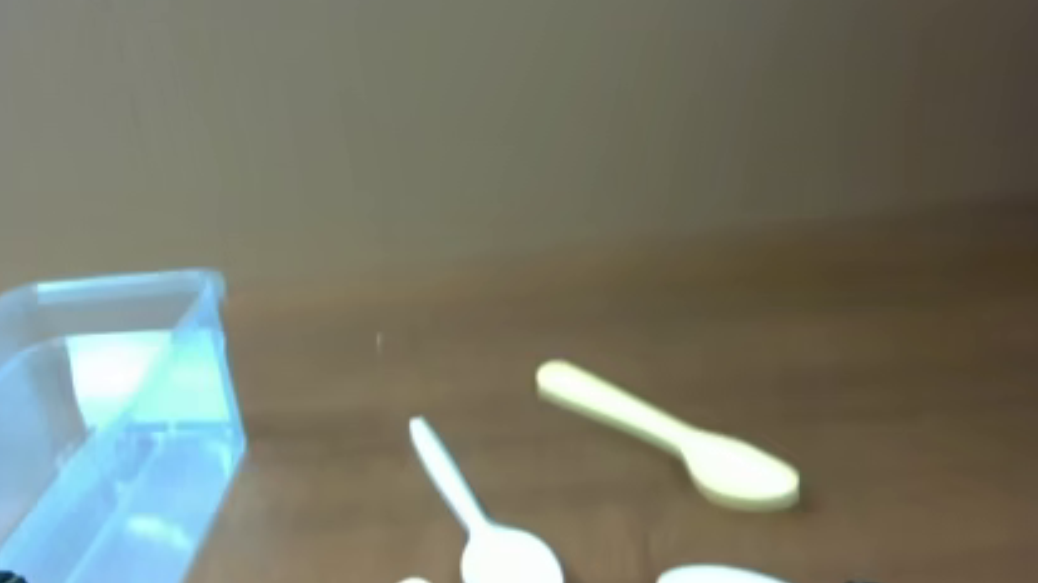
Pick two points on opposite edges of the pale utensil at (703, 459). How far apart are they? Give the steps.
True span ≈ 14.9 cm
Endpoints: (539, 385), (796, 501)
Span in pixels = √((796 − 539)² + (501 − 385)²) = 282 px
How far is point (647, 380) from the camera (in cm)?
45.5
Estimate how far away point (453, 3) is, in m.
0.539
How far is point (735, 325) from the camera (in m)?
0.495
